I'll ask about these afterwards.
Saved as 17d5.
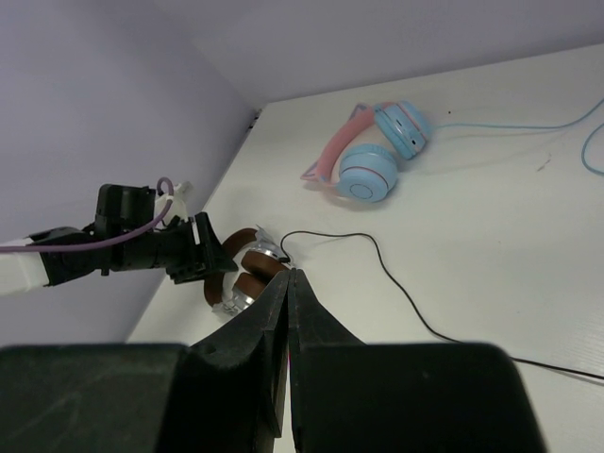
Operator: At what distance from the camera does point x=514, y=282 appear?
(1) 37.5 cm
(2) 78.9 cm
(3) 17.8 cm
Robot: 1
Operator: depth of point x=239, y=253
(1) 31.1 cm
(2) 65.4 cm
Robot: 2
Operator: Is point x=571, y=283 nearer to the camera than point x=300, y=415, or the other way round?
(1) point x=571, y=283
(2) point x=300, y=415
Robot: 2
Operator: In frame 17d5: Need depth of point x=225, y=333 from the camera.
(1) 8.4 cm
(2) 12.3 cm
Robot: 1
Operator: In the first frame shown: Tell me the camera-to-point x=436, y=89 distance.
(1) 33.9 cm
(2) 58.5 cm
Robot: 2
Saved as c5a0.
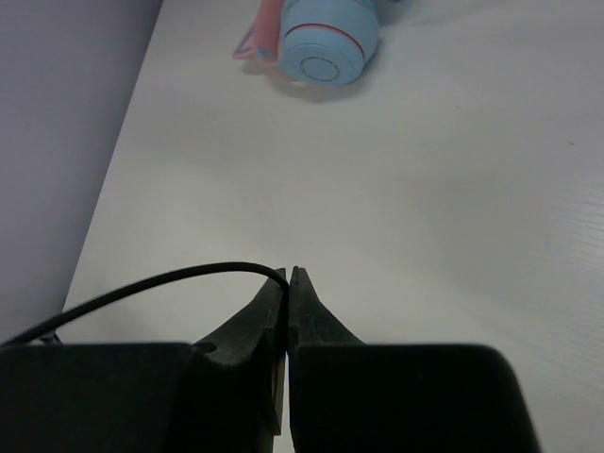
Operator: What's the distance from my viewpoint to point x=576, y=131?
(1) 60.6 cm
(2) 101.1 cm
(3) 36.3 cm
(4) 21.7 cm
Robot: 4
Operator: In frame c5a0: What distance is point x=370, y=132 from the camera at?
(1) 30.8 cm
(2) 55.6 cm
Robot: 1
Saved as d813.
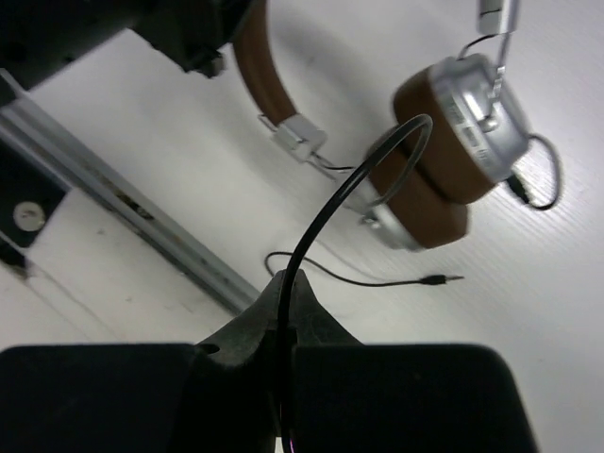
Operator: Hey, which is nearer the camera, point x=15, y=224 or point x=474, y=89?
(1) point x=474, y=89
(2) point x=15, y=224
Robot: 1
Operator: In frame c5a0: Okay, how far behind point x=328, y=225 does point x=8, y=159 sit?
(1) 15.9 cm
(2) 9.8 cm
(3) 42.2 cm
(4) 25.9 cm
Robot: 4
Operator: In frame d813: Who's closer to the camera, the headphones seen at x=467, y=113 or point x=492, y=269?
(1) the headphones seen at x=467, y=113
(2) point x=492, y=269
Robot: 1
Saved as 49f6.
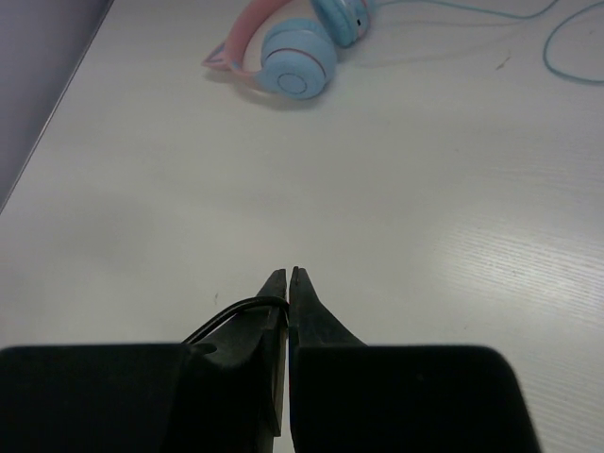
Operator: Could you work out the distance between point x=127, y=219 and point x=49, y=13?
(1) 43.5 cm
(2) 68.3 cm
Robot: 1
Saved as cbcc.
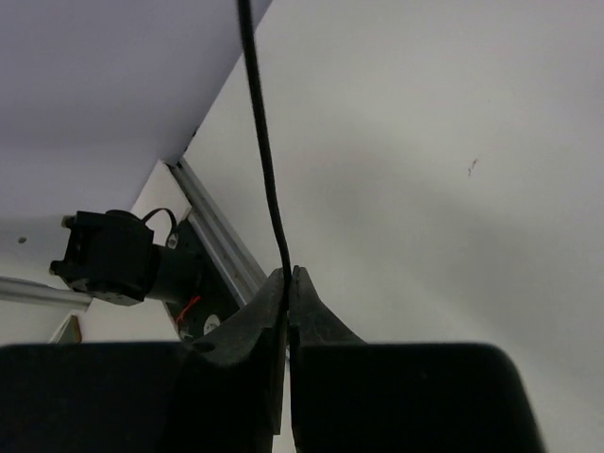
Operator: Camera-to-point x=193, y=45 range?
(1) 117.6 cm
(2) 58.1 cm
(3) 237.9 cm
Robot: 2
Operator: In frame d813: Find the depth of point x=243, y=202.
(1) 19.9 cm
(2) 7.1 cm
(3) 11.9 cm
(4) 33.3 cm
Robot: 4
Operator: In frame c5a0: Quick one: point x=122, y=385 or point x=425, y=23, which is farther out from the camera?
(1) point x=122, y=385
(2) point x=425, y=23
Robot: 2
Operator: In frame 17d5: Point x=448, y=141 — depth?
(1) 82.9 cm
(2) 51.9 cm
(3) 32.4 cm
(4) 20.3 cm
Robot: 2
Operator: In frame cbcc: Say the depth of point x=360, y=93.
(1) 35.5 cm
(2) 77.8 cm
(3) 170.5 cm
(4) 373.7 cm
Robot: 1
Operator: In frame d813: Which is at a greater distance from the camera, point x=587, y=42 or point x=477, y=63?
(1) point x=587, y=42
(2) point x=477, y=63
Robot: 1
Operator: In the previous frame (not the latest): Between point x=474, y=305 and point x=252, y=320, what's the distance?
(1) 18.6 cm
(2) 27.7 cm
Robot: 2
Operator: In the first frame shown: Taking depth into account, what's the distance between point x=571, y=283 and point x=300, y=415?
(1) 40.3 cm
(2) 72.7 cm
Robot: 1
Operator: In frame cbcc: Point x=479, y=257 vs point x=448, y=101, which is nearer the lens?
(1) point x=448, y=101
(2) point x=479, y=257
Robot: 2
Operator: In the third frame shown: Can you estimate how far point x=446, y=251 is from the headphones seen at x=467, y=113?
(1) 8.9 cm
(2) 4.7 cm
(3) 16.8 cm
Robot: 3
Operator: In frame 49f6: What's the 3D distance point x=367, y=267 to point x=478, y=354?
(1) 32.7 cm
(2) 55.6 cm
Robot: 1
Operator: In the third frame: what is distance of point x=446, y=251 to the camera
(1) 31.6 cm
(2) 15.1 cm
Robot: 1
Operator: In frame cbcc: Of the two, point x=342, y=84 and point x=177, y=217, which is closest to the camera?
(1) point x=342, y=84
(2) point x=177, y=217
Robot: 1
